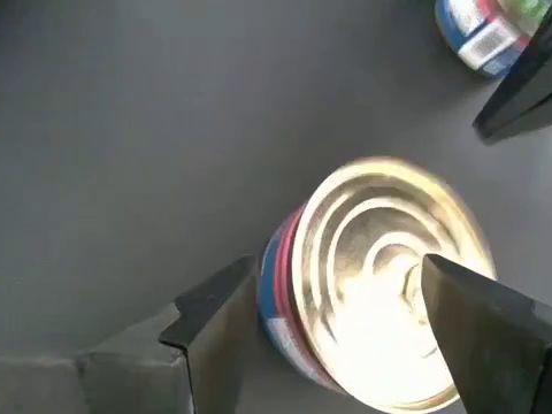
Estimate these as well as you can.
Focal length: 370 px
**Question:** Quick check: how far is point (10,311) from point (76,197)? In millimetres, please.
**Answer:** 40 millimetres

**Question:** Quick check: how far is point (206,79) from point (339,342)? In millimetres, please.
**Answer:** 123 millimetres

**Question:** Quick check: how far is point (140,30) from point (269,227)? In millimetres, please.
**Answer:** 100 millimetres

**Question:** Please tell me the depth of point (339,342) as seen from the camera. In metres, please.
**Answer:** 0.108 metres

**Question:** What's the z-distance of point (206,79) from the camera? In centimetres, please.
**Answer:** 16.8 centimetres

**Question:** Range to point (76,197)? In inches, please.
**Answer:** 5.3 inches

